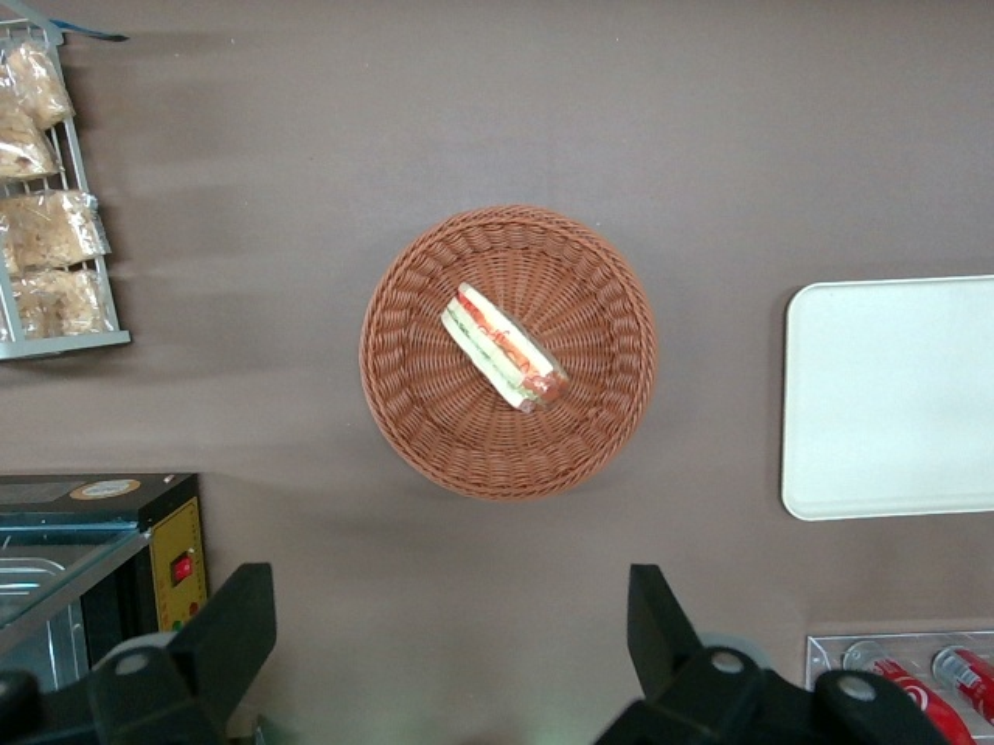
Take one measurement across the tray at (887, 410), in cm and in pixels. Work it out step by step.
True size ≈ 25.1 cm
Opposite edges: (887, 281), (887, 514)
Apparent size = 514 - 281 = 233 px
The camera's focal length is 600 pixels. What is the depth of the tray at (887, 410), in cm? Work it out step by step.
Distance from the camera = focal length × true size / apparent size = 600 × 25.1 / 233 = 64.6 cm
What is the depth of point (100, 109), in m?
0.573
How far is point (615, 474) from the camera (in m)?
0.646
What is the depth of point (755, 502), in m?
0.652
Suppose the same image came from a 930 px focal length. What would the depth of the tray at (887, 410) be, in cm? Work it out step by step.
Distance from the camera = focal length × true size / apparent size = 930 × 25.1 / 233 = 100.2 cm
